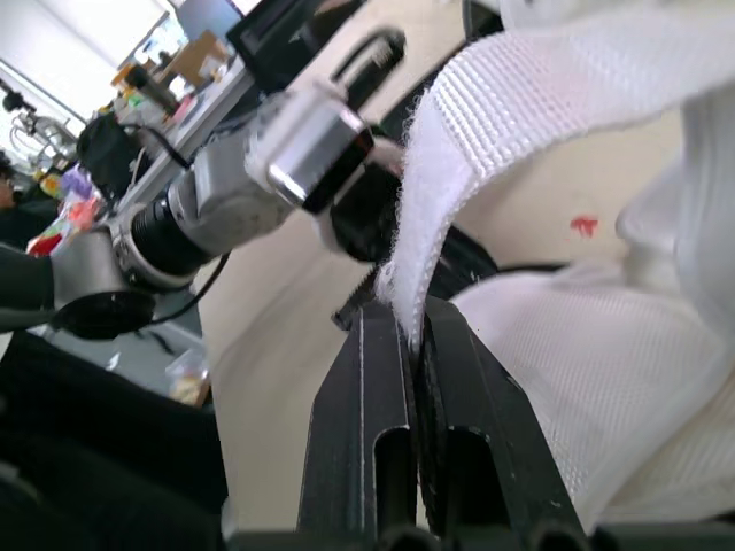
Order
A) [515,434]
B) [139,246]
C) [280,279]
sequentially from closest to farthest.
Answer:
[515,434], [139,246], [280,279]

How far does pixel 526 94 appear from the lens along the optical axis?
7.3 centimetres

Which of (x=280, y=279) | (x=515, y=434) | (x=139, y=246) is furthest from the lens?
(x=280, y=279)

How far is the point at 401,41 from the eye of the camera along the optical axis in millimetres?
187

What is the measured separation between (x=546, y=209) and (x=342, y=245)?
0.114m

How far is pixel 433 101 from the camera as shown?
0.265 ft

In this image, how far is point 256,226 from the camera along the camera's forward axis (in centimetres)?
29.6

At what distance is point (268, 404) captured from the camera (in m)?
0.304

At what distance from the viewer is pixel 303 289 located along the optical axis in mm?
356

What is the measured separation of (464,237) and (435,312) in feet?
0.456

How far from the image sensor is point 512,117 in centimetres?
7.1

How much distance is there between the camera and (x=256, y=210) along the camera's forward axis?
285 millimetres

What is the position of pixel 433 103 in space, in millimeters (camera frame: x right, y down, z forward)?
(12, -31, 81)

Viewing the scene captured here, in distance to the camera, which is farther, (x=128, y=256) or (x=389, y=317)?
(x=128, y=256)

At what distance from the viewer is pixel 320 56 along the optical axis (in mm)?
678

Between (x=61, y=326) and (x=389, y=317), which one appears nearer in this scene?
(x=389, y=317)

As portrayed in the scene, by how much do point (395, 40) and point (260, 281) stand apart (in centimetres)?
27.1

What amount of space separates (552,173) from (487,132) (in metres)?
0.209

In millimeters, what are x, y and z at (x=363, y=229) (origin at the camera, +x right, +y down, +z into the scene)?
(-2, -23, 211)

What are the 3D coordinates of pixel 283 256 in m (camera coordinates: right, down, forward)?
(-0.077, -0.019, 0.407)

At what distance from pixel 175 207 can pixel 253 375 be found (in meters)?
0.133

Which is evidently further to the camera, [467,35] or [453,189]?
[467,35]

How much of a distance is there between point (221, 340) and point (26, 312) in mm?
142
